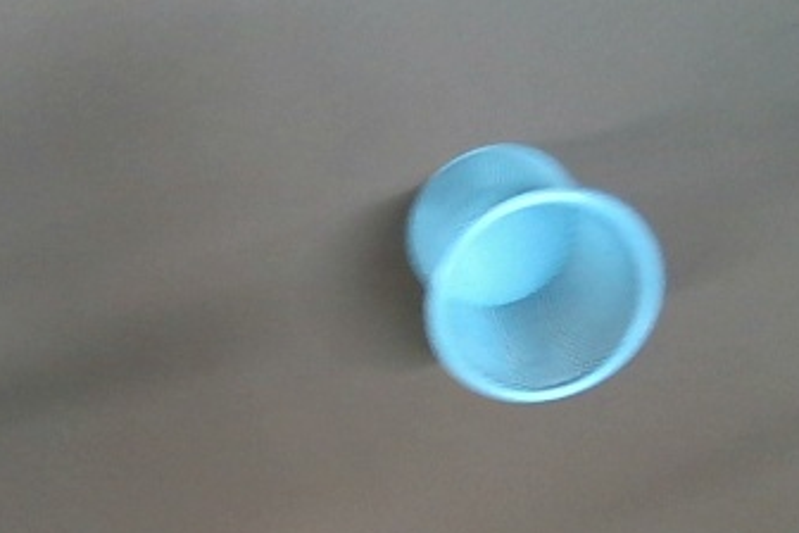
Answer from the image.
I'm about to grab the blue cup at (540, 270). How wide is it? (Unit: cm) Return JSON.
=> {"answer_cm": 8.8}
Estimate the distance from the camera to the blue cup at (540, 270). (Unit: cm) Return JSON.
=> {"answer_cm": 44.7}
